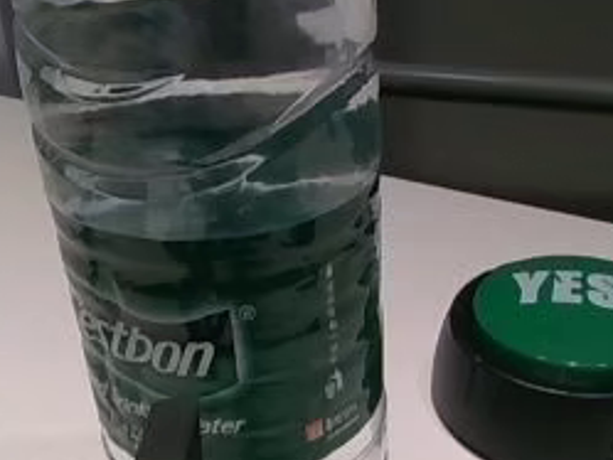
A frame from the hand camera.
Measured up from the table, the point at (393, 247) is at 0.0 cm.
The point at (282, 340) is 9.8 cm above the table.
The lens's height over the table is 19.6 cm.
